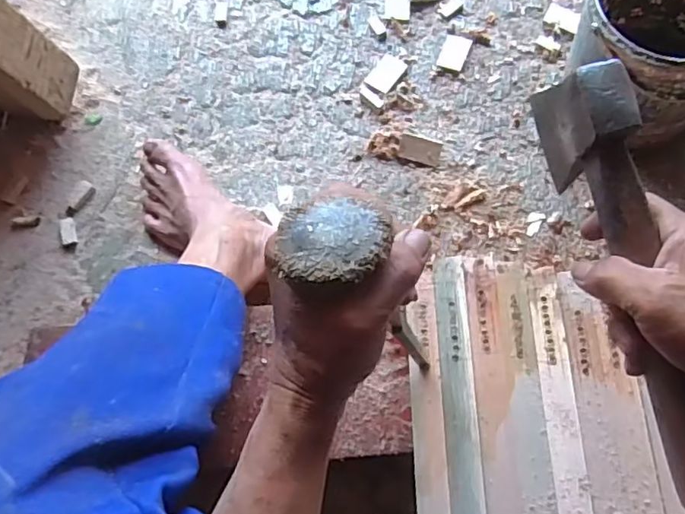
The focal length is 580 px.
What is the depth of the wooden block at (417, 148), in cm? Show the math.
Edges: (398, 144), (441, 155)
Actual size ≈ 5.7 cm
Apparent size = sqrt((441 - 398)^2 + (155 - 144)^2) = 44 px
Depth = focal length * actual size / apparent size = 580 * 5.7 / 44 = 75.1 cm
